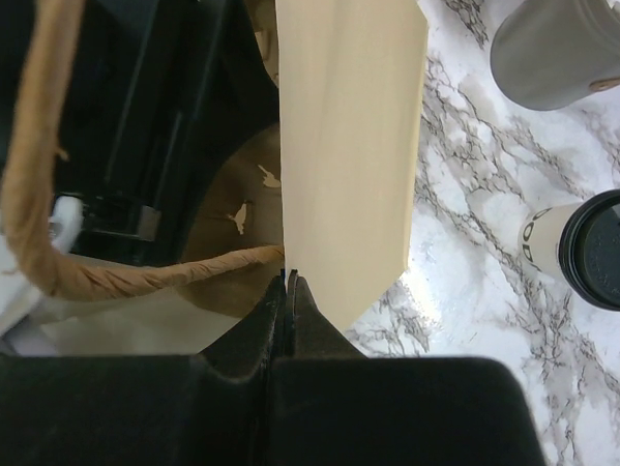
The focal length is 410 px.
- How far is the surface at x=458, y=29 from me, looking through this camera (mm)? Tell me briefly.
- Estimated at 399 mm.
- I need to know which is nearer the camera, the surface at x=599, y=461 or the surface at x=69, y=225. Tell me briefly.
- Going with the surface at x=69, y=225.
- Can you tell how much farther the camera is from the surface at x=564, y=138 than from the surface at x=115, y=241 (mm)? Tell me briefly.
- Something like 282 mm.
